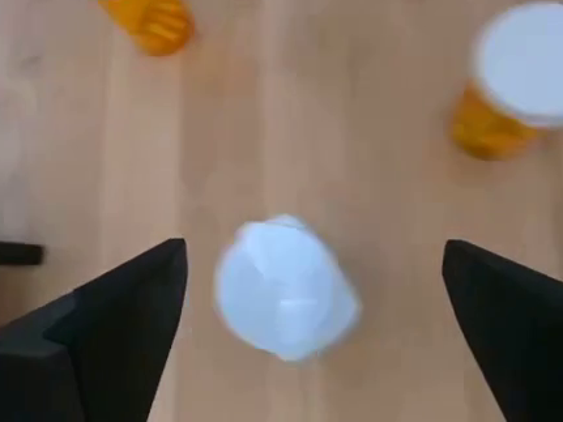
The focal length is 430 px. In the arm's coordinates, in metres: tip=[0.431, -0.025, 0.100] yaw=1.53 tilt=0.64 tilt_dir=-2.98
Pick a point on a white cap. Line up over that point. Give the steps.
White cap: at (285, 288)
Spot straight below the gripper: (322, 271)
Error right in the image ≈ -0.012 m
Error up in the image ≈ -0.004 m
Image right, in the arm's axes = (cos(yaw), sin(yaw)) = (cos(1.53), sin(1.53)) = (0.041, 0.999)
Image up, in the arm's axes = (-sin(yaw), cos(yaw)) = (-0.999, 0.041)
Move = error right · image right + error up · image up = -0.012 · (0.041, 0.999) + (-0.004) · (-0.999, 0.041) = (0.004, -0.012) m
Goal = tip + move = (0.431, -0.025) + (0.004, -0.012) = (0.435, -0.037) m
Length of the move = √(0.004² + (-0.012)²) = 0.013 m
Lined up before moving (within 0.02 m)? 0.013 < 0.02, so yes
